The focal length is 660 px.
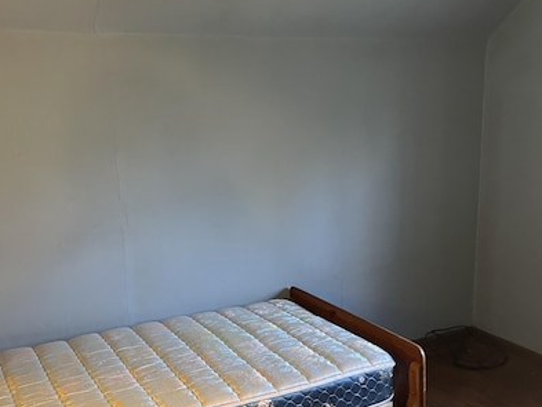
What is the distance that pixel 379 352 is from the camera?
99.9 inches

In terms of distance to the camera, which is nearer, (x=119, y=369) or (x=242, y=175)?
(x=119, y=369)

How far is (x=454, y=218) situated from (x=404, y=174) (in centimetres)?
45

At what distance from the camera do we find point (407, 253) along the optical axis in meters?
3.66

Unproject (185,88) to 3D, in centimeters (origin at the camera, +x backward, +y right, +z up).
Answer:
(-294, -38, 50)

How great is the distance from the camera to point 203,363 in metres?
2.47

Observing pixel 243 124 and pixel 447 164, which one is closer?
pixel 243 124

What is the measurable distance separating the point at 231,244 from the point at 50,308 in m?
0.86

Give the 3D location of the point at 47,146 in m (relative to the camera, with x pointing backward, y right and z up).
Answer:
(-2.70, -0.90, 0.23)

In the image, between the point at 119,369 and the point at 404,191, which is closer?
the point at 119,369

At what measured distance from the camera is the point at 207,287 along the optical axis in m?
3.13

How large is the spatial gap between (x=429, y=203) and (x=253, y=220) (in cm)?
108

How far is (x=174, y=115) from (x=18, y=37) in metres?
0.69

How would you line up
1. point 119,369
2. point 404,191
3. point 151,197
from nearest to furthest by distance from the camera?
point 119,369 < point 151,197 < point 404,191

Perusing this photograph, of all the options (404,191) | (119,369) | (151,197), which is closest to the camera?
(119,369)

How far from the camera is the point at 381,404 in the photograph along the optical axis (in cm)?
247

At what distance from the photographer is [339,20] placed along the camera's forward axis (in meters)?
3.15

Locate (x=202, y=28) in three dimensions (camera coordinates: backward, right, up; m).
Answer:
(-2.91, -0.30, 0.76)

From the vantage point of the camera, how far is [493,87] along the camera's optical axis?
3.68m

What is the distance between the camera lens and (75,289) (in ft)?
9.30

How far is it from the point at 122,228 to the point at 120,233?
0.08ft

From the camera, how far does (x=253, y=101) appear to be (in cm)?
311

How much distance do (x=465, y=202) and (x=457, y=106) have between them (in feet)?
1.79
